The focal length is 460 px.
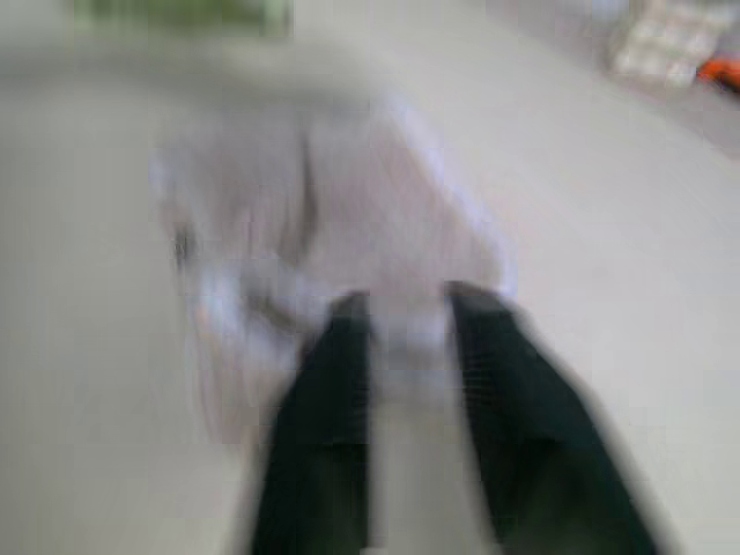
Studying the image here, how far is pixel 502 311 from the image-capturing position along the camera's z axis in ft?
0.271

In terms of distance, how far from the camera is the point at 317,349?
2.97 inches
